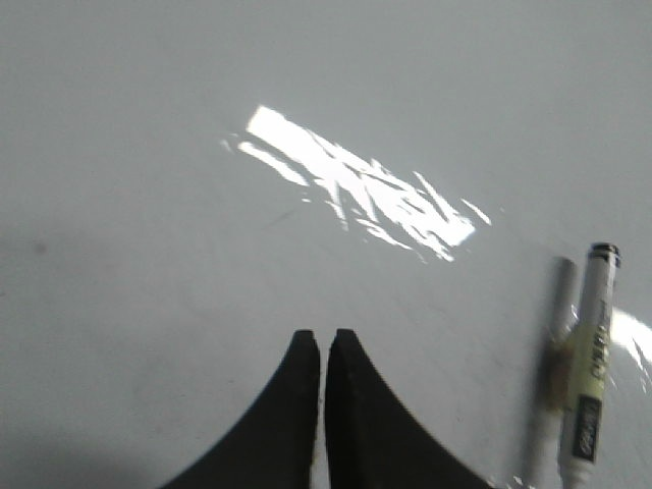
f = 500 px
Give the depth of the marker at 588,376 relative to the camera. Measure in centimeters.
Roughly 23.6 cm.
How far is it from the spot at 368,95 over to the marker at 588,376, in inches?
Roughly 6.5 in.
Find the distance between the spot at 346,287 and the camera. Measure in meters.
Roughly 0.210 m.
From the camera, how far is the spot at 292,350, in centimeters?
Roughly 10.0 cm.
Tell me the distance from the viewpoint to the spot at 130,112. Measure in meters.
Roughly 0.189 m.
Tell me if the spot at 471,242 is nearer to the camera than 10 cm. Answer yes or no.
No.
